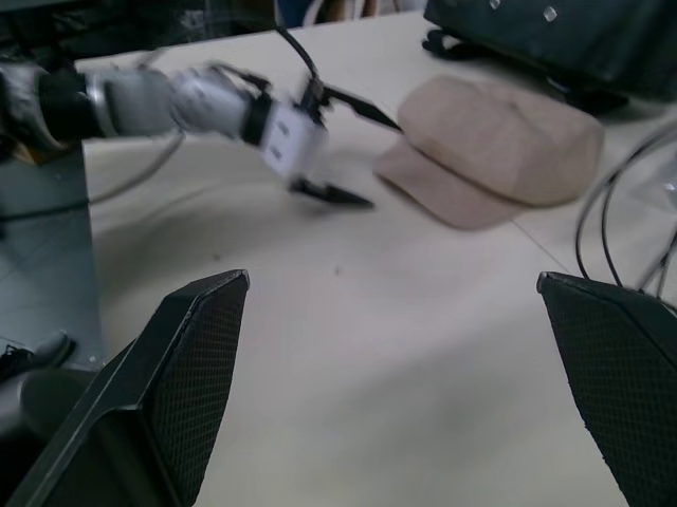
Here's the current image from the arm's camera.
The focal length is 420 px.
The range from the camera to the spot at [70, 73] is 34 centimeters.
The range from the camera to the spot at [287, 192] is 44 centimeters.
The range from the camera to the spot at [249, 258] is 38 centimeters.
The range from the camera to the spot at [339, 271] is 37 centimeters.
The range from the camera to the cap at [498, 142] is 44 centimeters.
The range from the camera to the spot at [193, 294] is 8 centimeters.
